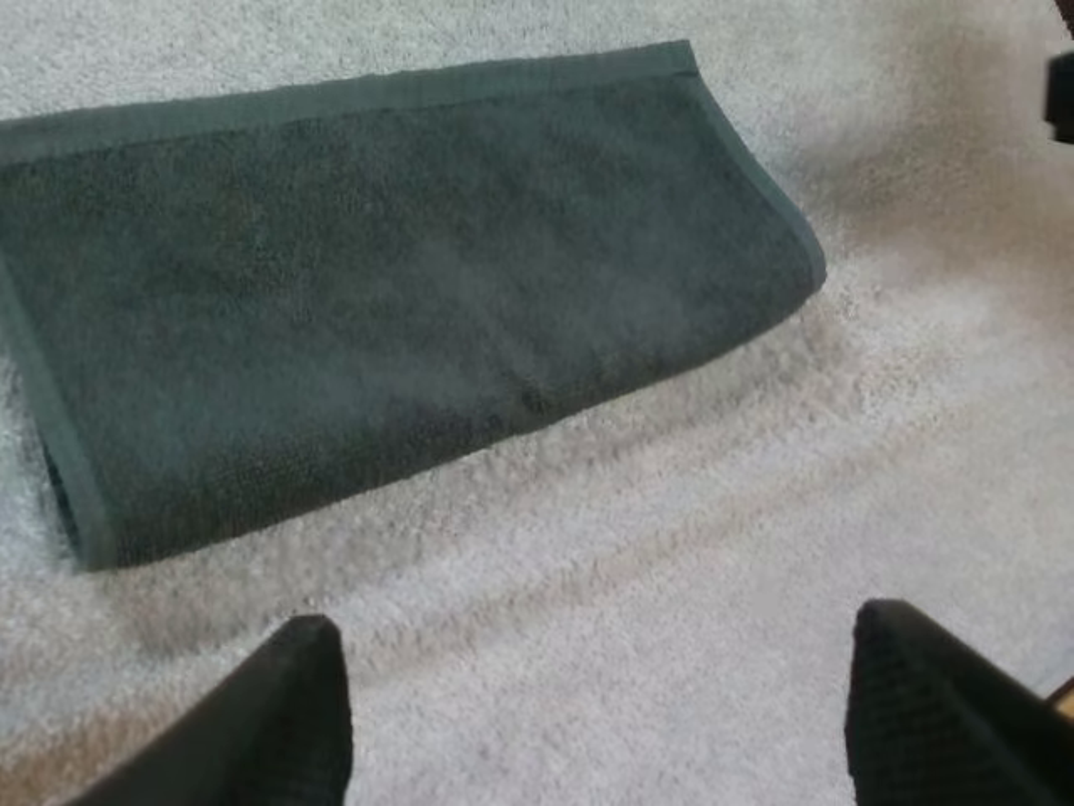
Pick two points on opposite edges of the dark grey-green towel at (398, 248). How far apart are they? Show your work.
Actual size ≈ 14.0 cm
Edge pixels: (344, 82), (465, 452)
Size in pixels = √((465 - 344)² + (452 - 82)²) = 389 px
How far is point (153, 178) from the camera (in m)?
0.325
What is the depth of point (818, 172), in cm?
47.2
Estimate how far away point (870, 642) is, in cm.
9.7
